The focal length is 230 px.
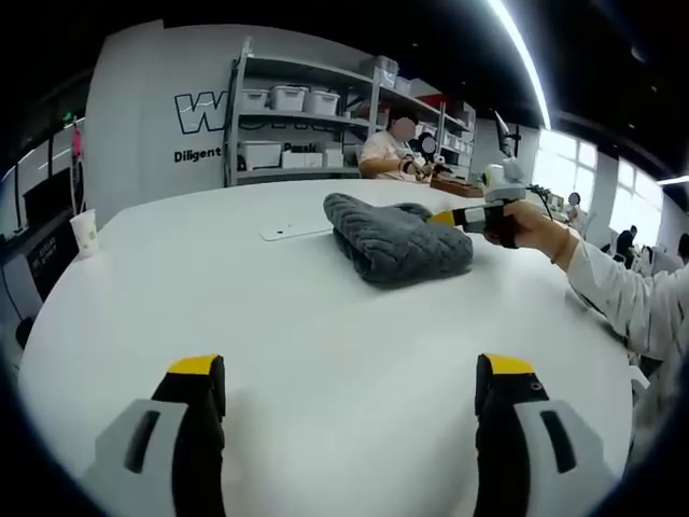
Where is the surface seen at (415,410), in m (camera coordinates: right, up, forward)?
(0.044, -0.100, 0.121)

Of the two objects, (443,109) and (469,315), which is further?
(443,109)

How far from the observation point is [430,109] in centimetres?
279.6

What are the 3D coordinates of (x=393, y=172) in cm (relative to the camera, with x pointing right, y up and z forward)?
(29.2, 55.9, 138.6)

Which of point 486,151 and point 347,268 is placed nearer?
point 347,268

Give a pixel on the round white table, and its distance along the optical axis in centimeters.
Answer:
(322, 345), 17.2 centimeters

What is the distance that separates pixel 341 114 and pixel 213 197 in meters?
2.645

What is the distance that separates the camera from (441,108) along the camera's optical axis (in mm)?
2929

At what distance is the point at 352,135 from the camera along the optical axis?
9.126 ft

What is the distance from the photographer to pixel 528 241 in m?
0.282

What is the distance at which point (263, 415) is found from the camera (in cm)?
10.9

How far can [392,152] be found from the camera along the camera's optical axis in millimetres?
1458

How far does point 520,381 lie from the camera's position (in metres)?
0.065

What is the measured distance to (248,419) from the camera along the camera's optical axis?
0.340 ft

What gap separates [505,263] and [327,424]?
398 mm

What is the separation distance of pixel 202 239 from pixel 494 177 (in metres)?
0.508

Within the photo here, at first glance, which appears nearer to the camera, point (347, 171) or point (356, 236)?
point (356, 236)

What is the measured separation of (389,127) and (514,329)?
166.1 centimetres
